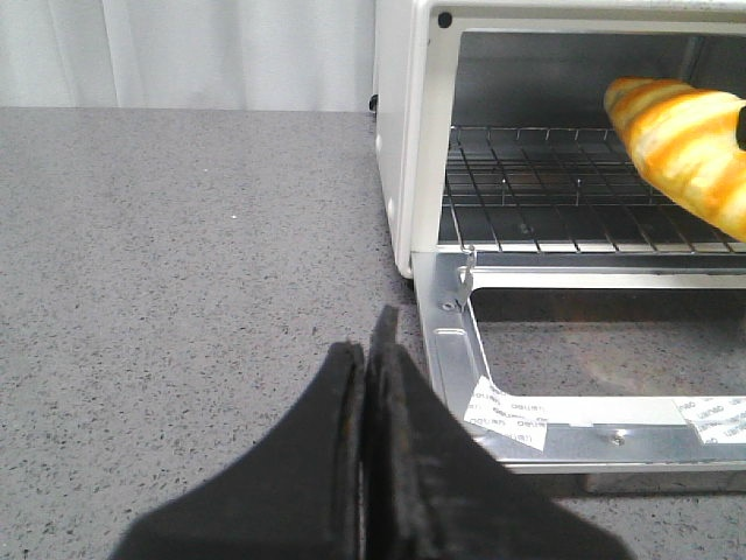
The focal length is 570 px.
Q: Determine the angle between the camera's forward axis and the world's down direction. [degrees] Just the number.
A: 54
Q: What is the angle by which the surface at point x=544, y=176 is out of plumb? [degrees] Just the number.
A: 85
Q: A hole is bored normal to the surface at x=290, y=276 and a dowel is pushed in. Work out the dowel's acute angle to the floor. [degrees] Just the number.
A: 90
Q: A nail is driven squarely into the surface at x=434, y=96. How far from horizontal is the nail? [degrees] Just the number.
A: 0
